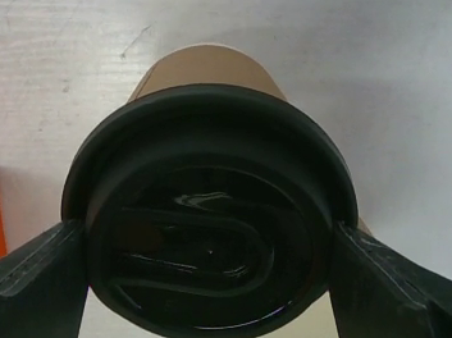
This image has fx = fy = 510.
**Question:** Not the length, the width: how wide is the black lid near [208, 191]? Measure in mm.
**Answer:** Roughly 72mm

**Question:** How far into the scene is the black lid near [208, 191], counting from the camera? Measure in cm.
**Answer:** Roughly 13cm

